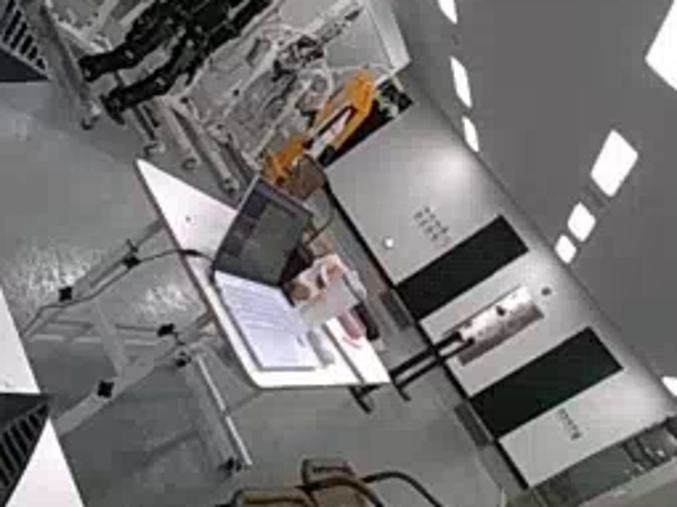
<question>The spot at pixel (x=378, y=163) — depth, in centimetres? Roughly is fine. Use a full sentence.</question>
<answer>From the lens, the spot at pixel (x=378, y=163) is about 797 centimetres away.</answer>
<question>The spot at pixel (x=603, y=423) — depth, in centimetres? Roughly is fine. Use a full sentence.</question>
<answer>From the lens, the spot at pixel (x=603, y=423) is about 839 centimetres away.</answer>
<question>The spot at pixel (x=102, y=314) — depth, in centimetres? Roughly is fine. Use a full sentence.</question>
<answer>From the lens, the spot at pixel (x=102, y=314) is about 139 centimetres away.</answer>
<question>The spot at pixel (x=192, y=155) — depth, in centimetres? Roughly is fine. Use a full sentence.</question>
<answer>From the lens, the spot at pixel (x=192, y=155) is about 426 centimetres away.</answer>
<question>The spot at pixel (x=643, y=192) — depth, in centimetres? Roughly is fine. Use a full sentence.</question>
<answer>From the lens, the spot at pixel (x=643, y=192) is about 505 centimetres away.</answer>
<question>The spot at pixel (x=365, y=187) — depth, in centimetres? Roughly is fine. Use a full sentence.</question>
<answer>From the lens, the spot at pixel (x=365, y=187) is about 803 centimetres away.</answer>
